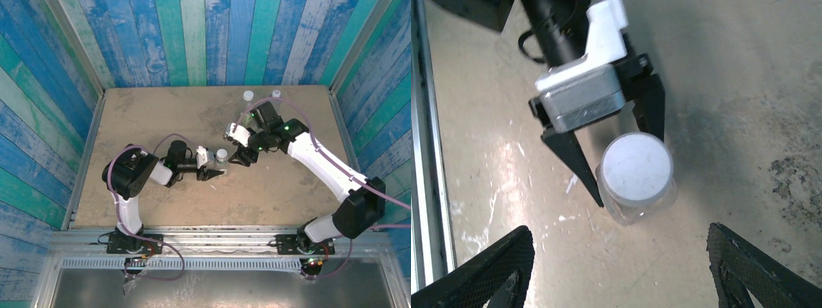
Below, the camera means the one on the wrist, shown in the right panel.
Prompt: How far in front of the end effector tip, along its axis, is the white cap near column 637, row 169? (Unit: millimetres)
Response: 42 mm.

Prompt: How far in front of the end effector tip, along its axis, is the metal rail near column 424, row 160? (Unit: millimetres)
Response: 201 mm.

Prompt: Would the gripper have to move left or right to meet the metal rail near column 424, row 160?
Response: Left.

